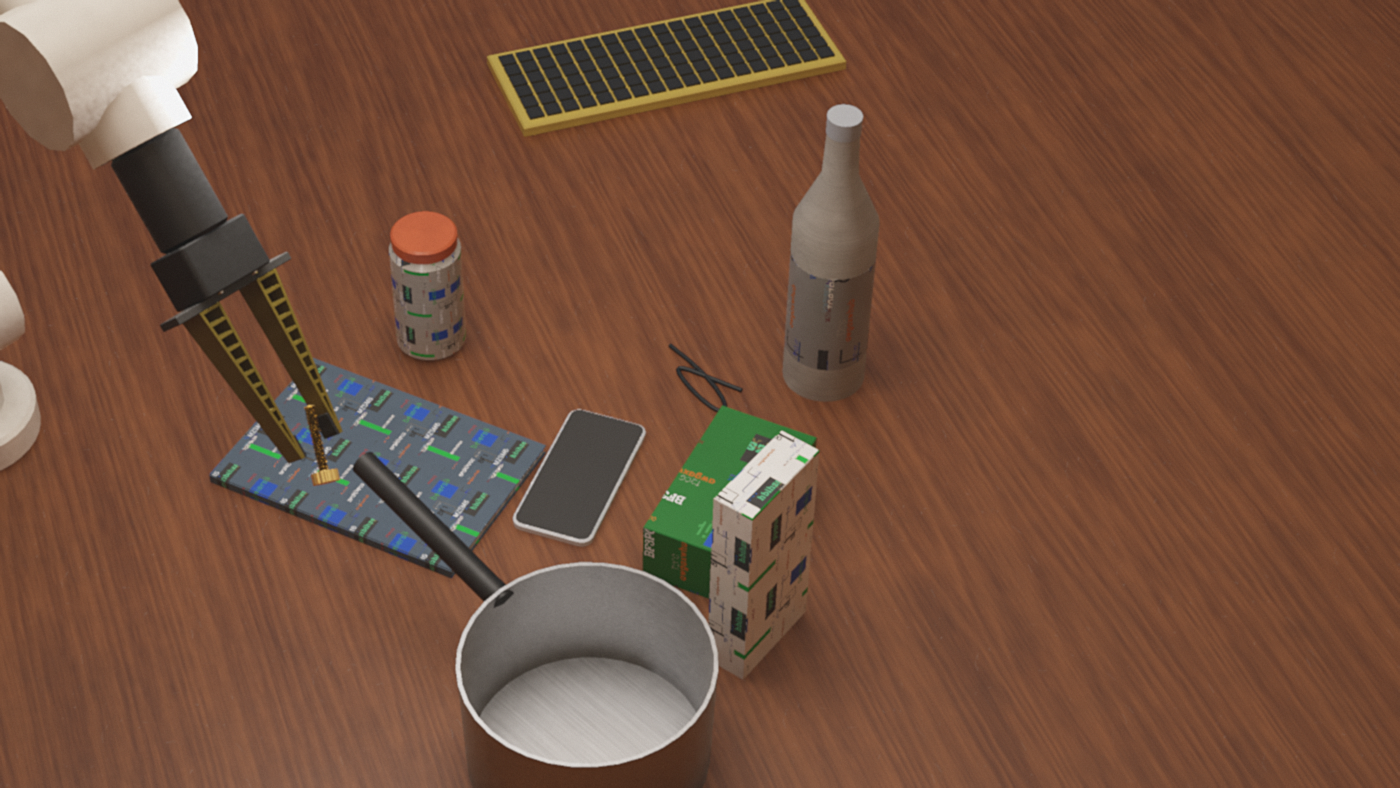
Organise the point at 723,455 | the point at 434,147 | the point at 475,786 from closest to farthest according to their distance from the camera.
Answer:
1. the point at 475,786
2. the point at 723,455
3. the point at 434,147

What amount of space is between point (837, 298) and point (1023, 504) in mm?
245

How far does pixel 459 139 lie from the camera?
97.61 inches

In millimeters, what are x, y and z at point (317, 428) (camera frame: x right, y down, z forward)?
(-269, 24, 1702)

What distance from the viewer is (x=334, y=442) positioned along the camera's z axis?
7.066 ft

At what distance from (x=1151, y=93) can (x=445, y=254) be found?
834 mm

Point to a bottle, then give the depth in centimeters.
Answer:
(831, 271), 210.8 centimeters

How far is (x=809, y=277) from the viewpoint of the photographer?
2122 mm

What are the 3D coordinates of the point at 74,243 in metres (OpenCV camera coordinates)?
(-0.607, -0.146, 2.350)

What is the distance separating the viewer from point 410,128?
98.04 inches

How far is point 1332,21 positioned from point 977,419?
2.522ft

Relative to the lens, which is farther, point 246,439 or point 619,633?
point 246,439

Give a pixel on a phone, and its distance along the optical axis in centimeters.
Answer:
[579, 478], 213.2 centimeters

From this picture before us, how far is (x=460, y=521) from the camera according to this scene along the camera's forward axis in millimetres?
2090

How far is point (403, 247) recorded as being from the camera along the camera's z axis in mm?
2155

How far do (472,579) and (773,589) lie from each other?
0.243 meters

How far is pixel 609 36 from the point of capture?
8.475 feet

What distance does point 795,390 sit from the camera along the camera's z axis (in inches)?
87.62

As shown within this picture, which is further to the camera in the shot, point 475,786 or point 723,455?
point 723,455
